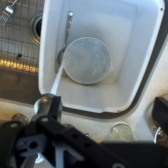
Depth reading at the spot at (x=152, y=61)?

49.3 cm

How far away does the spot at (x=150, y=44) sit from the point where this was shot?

48.1 cm

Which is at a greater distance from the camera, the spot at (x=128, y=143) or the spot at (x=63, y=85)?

the spot at (x=63, y=85)

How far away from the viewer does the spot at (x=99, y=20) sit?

61.5 cm

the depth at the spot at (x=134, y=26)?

59.8 cm

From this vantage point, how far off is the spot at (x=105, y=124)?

55.5 cm

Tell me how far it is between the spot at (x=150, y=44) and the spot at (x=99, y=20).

21.8 cm

